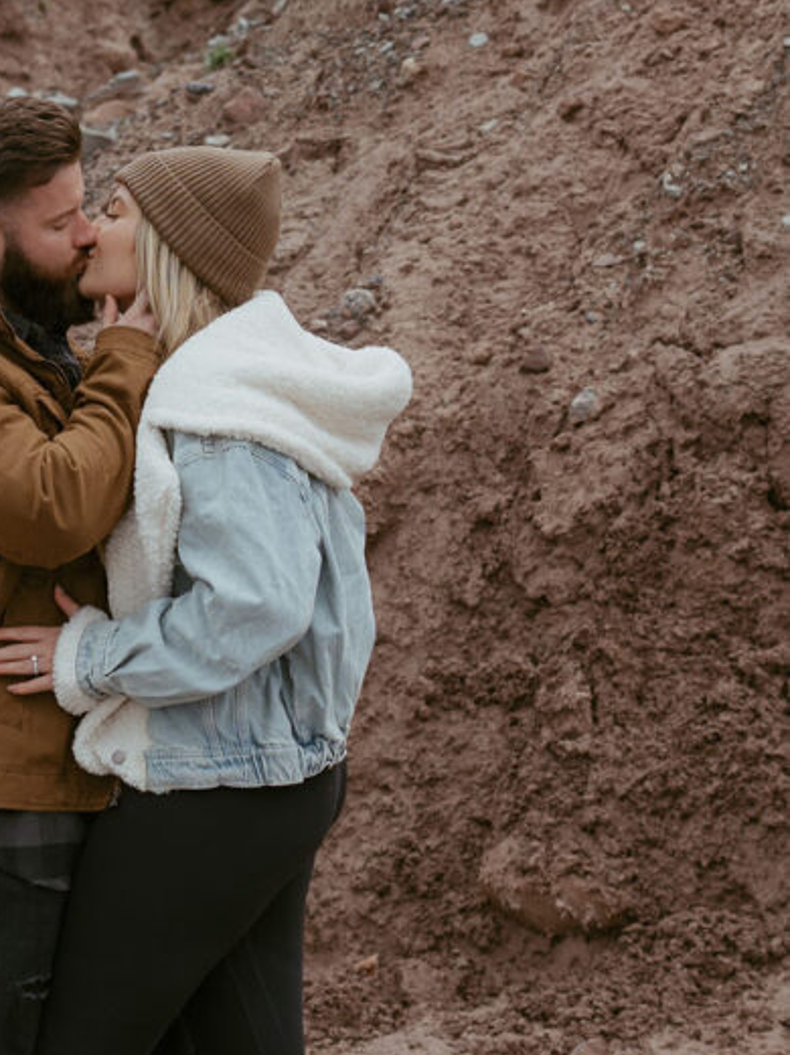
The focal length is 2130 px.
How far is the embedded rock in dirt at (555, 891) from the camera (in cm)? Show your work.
Edge pixels: (483, 857), (631, 917)
True size ≈ 38.8 cm
Apparent size = √((631 - 483)² + (917 - 857)²) = 160 px
Distance from the camera = focal length · true size / apparent size = 2130 · 38.8 / 160 = 516.5 cm
